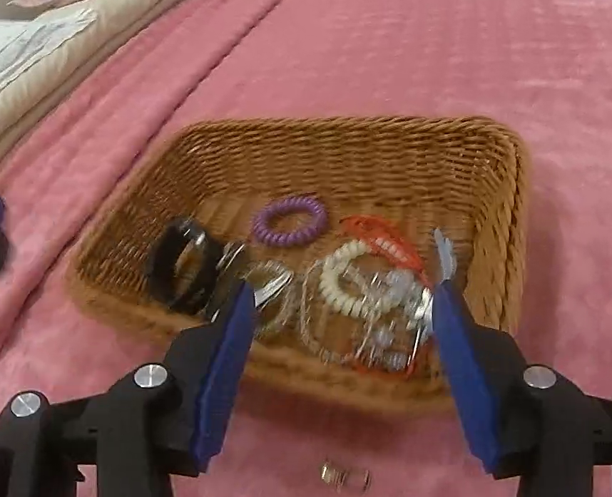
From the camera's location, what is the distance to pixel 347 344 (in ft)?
0.80

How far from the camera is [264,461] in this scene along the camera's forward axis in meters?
0.22

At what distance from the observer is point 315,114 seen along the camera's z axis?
42.0cm

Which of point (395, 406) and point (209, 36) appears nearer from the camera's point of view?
point (395, 406)

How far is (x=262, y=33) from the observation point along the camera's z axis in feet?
2.02

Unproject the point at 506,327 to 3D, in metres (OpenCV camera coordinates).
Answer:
(0.082, 0.035, 0.168)

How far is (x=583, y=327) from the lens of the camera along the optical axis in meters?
0.21

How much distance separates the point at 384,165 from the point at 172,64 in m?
0.46

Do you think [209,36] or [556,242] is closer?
[556,242]

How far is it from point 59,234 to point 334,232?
0.939 feet

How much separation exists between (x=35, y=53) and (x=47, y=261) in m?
0.40

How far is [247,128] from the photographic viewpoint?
1.103 feet

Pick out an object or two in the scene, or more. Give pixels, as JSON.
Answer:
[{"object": "wicker basket", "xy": [498, 180]}, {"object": "purple coil bracelet", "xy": [289, 219]}]

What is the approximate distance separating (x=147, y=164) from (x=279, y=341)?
190 millimetres

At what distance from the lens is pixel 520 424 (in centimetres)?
7.0

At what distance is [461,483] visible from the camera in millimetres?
184

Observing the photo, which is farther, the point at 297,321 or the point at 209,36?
the point at 209,36

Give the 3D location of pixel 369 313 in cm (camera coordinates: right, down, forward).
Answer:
(3.5, 3.6, 24.2)
